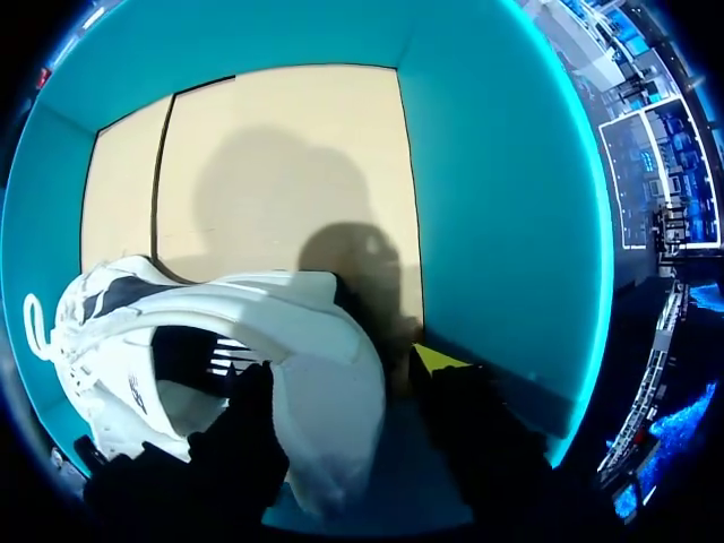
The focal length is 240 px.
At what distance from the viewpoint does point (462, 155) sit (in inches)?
4.10

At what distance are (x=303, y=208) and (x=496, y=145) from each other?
0.125m

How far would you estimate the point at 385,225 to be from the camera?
0.168 metres

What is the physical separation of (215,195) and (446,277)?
0.168 m

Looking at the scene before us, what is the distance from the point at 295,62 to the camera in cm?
14.4

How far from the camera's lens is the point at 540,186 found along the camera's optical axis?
0.198 ft

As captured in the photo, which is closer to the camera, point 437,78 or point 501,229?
point 501,229

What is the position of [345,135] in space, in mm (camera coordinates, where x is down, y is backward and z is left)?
(-94, -161, 16)

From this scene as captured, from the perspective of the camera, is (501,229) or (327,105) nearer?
(501,229)

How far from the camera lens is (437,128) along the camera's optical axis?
123 millimetres

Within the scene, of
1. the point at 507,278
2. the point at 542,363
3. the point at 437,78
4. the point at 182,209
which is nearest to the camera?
the point at 542,363

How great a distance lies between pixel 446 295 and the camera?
0.136 m

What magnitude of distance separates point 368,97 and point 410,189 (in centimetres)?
8.6

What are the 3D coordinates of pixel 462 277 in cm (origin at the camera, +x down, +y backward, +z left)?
(0.9, -11.7, -4.9)

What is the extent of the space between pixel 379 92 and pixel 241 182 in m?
0.132

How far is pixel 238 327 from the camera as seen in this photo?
7.9 centimetres

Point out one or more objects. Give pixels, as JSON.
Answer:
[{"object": "white shoe", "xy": [171, 339]}]

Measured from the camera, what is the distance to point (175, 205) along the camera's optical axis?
0.459 ft
